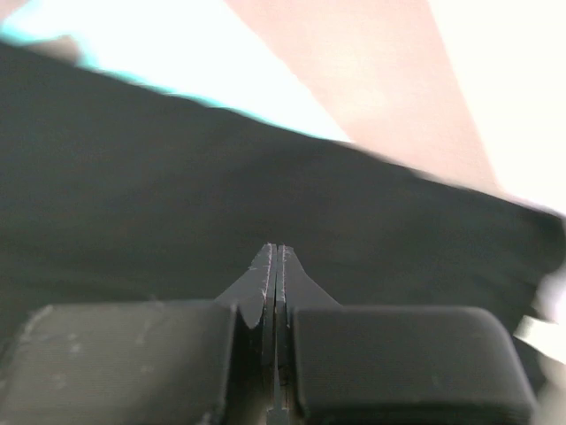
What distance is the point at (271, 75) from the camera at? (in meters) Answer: approx. 0.290m
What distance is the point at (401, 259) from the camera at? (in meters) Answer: approx. 0.309m
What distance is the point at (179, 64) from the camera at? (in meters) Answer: approx. 0.268m
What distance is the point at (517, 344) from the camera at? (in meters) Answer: approx. 0.341m
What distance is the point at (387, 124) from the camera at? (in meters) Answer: approx. 0.321m
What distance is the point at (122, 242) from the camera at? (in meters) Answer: approx. 0.247m
